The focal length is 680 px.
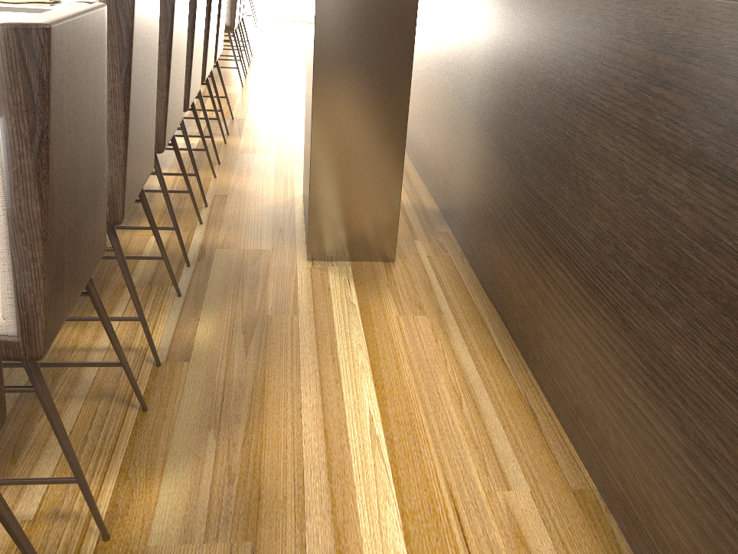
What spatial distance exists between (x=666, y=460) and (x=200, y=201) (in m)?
2.14

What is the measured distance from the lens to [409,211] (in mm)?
2907

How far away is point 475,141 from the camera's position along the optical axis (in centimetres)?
240

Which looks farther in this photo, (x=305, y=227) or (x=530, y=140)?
(x=305, y=227)

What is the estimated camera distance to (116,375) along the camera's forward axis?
5.64 ft

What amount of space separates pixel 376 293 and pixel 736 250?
1.30 metres

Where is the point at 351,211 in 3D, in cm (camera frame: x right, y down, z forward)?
(-6, -22, 233)

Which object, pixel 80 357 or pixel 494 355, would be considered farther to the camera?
pixel 494 355

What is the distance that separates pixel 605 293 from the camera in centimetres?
143

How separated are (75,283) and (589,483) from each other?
1122mm

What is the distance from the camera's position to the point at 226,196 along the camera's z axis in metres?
2.92

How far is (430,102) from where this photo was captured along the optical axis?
10.2 feet

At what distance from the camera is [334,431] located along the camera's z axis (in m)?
1.58

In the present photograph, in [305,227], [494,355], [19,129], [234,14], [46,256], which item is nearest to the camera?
[19,129]

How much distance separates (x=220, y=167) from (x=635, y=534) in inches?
99.7

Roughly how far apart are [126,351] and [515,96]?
1.31 meters

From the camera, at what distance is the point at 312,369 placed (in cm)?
180

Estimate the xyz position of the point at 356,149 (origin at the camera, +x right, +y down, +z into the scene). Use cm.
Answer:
(-4, -42, 223)

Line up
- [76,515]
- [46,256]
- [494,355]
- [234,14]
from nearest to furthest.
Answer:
[46,256] → [76,515] → [494,355] → [234,14]

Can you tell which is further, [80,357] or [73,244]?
[80,357]

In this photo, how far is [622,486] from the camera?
1363mm

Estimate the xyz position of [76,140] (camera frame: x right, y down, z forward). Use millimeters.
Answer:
(-475, -221, 1089)

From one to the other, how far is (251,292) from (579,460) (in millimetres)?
1103
